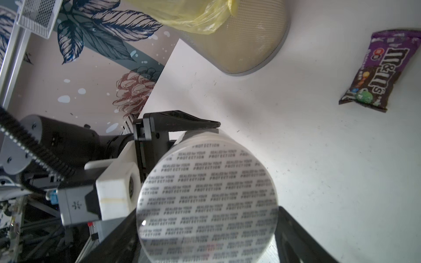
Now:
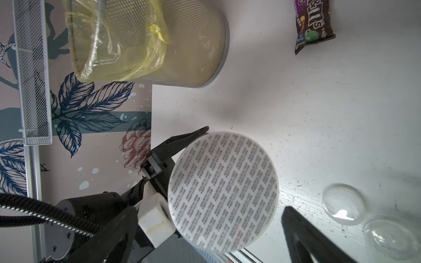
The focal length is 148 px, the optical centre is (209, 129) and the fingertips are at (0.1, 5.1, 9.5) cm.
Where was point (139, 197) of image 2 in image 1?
[117, 151]
